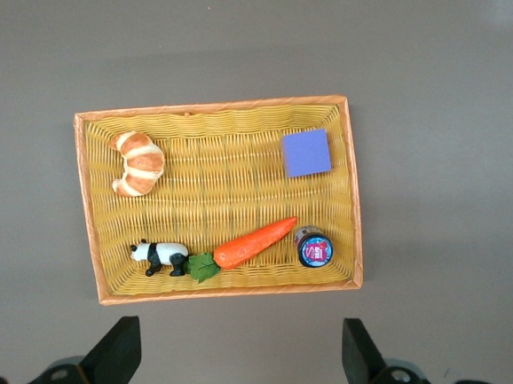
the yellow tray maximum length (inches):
15.5
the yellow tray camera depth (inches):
21.8
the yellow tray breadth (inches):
10.8
